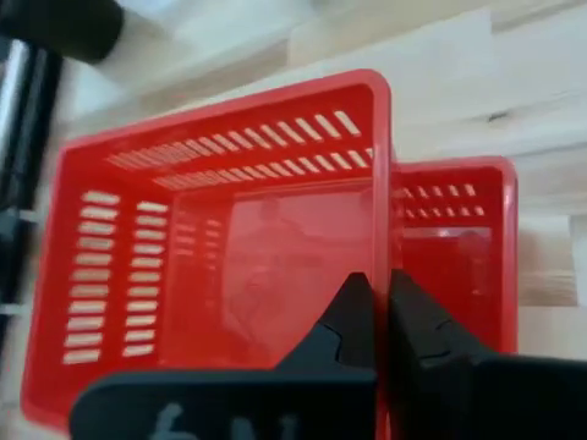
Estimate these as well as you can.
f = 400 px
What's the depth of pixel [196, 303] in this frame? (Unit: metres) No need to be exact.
0.20m
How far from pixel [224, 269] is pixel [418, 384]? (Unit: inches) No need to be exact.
5in
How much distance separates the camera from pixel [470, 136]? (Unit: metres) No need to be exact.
0.22m
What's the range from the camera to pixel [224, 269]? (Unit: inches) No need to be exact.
7in
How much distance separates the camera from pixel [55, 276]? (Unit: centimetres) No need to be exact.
18cm
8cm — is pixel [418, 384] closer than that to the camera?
yes
